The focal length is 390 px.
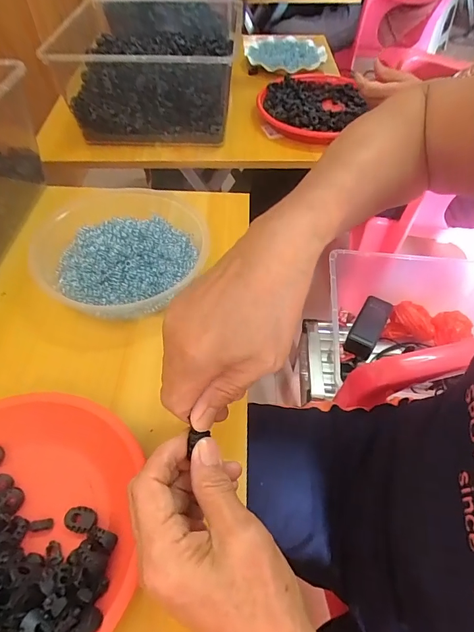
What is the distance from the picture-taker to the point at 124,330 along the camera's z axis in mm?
398

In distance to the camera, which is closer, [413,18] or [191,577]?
[191,577]

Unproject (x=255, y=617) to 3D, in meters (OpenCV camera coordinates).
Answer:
(0.009, 0.142, 0.183)

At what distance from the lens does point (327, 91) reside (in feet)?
2.547

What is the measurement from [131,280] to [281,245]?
23.8 cm

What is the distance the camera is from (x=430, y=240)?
2.792 ft

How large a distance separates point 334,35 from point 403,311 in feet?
4.088

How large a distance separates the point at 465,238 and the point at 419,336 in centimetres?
26.4

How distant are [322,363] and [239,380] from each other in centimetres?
55.0

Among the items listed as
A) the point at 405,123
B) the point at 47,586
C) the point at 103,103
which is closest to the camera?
the point at 47,586

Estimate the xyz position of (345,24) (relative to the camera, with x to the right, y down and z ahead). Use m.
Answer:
(0.389, -1.040, 1.384)

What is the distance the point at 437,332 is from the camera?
73.9cm

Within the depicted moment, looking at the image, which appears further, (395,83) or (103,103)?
(103,103)

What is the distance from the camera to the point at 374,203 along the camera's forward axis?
0.967ft

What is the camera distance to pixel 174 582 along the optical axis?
185mm

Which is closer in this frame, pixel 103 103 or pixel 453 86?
pixel 453 86

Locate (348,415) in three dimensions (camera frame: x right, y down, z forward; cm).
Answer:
(13.2, 11.7, 45.9)

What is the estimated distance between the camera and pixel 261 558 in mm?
194

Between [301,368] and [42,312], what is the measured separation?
66.0 centimetres

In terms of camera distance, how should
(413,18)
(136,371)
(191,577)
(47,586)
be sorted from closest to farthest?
(191,577), (47,586), (136,371), (413,18)

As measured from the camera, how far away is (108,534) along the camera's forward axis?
10.81 inches

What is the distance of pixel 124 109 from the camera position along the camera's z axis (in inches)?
28.47

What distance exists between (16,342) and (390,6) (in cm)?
158.8
